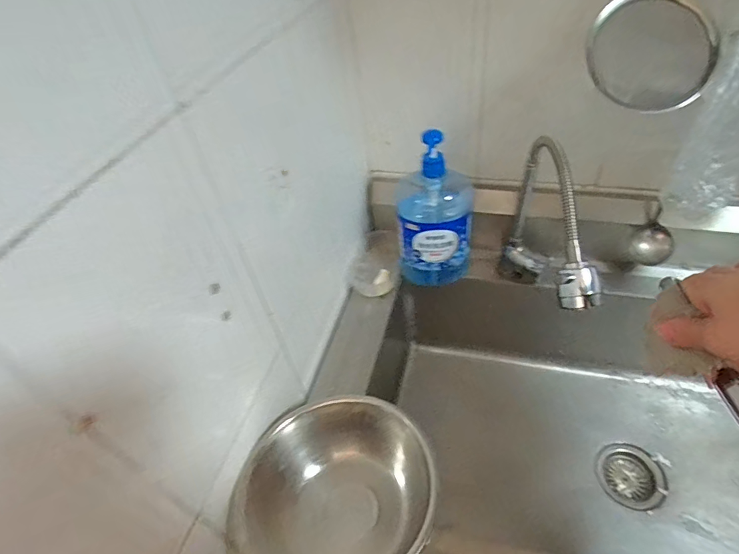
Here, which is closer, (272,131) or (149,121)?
(149,121)

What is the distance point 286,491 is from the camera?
0.505 metres

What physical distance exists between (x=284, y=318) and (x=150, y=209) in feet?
0.817

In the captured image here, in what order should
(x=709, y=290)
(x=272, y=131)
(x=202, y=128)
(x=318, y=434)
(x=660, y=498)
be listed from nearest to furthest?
(x=709, y=290), (x=202, y=128), (x=272, y=131), (x=318, y=434), (x=660, y=498)

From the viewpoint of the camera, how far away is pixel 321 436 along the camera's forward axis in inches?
21.27

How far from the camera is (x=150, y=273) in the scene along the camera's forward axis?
0.336 metres

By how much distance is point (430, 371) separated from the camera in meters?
0.900

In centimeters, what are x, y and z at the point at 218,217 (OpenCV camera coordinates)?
(-13.4, -5.3, 40.6)

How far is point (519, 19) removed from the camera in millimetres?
567

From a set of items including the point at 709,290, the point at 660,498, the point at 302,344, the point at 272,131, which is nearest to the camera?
the point at 709,290

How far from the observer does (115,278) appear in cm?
30.5

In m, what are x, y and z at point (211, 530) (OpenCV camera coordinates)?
(-0.154, 0.251, 0.449)

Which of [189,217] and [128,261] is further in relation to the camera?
[189,217]

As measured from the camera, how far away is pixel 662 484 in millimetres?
694

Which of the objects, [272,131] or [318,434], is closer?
[272,131]

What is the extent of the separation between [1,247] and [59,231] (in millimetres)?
31

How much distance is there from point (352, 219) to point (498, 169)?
267 millimetres

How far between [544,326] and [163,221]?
0.757 meters

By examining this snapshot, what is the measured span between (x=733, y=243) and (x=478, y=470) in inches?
23.23

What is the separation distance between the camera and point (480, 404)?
851 mm

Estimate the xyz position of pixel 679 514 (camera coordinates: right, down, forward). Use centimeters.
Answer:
(49.3, 37.8, 66.0)

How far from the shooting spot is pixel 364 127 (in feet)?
2.450

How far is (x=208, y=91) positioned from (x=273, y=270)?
0.202 meters
